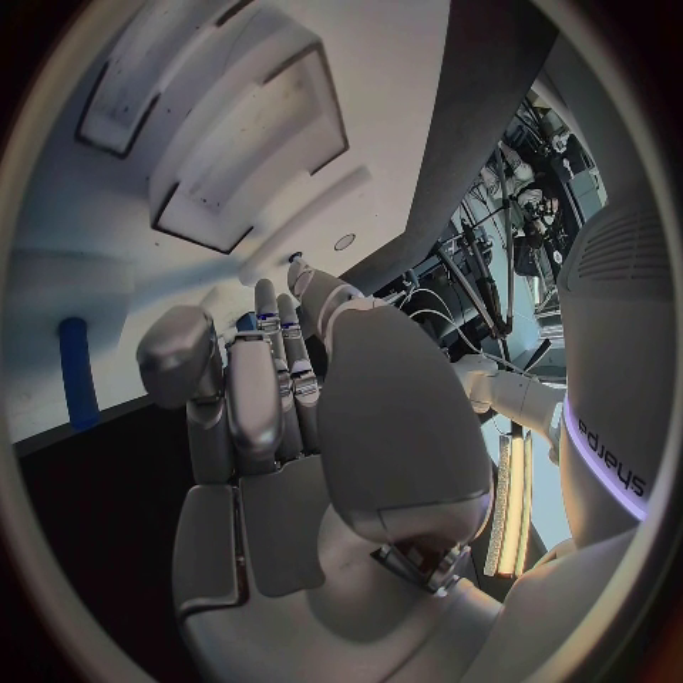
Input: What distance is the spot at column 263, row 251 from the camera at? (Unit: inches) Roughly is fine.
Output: roughly 5 inches
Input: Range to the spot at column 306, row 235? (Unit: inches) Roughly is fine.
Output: roughly 5 inches
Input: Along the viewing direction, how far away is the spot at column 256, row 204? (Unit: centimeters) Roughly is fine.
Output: roughly 7 centimeters
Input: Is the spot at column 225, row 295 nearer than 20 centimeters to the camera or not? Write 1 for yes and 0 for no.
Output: 1
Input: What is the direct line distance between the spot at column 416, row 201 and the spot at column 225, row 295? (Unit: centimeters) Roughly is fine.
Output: roughly 21 centimeters
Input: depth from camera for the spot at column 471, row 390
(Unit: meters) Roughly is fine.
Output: roughly 0.41 meters
